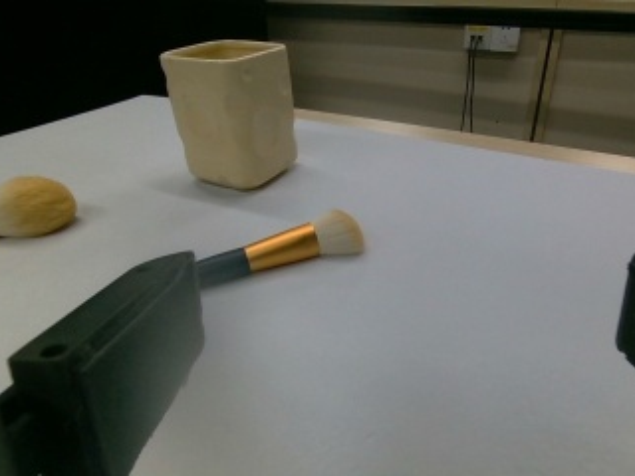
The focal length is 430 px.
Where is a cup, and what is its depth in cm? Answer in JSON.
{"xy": [229, 86], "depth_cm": 31.8}
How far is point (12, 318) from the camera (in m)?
0.243
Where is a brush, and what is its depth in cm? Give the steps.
Location: (28, 207)
Endpoints: (9, 182), (15, 237)
Apparent size = sqrt((15 - 9)^2 + (237 - 182)^2) = 55 px
True size ≈ 4.0 cm
Distance from the camera = focal length * true size / apparent size = 430 * 4.0 / 55 = 31.3 cm
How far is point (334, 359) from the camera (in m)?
0.214
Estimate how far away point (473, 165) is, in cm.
41.0
